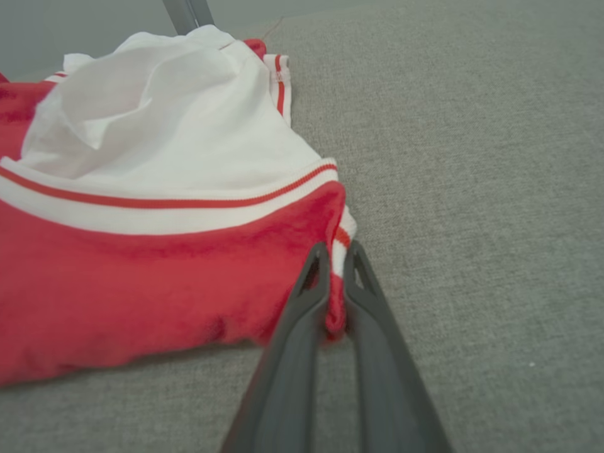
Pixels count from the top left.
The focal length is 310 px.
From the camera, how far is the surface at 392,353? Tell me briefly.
Close to 6.3 cm.
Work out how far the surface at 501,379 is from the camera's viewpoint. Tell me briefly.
Depth: 8.6 cm.
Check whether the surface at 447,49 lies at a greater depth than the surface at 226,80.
yes
